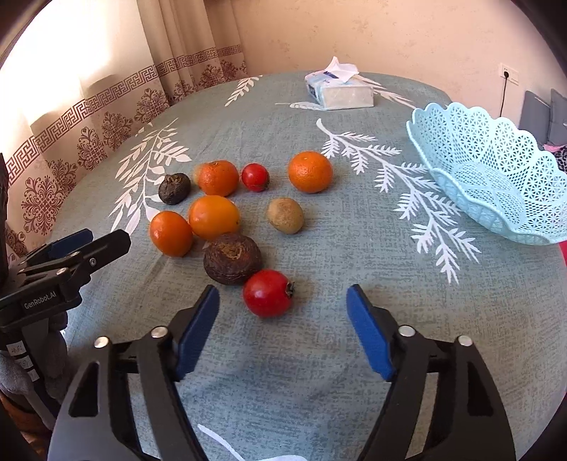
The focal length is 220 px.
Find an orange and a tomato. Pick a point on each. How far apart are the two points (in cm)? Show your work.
Orange: pixel (310, 170), depth: about 17.4 cm
Tomato: pixel (268, 292), depth: about 11.6 cm
Difference across the image: about 8.9 cm
Depth difference = 17.4 - 11.6 = 5.8 cm
Total distance = sqrt(difference across the image^2 + depth difference^2) = sqrt(8.9^2 + 5.8^2) = 10.6 cm
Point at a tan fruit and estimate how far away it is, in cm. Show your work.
Pixel: (284, 212)
Opposite edges: (268, 206), (303, 223)
Size in pixels = sqrt((303 - 268)^2 + (223 - 206)^2) = 39 px
Actual size: about 2.8 cm
Distance from the camera = focal length * actual size / size in pixels = 220 * 2.8 / 39 = 15.8 cm
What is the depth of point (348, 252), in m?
0.146
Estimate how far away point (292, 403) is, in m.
0.088
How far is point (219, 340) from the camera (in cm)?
11.8
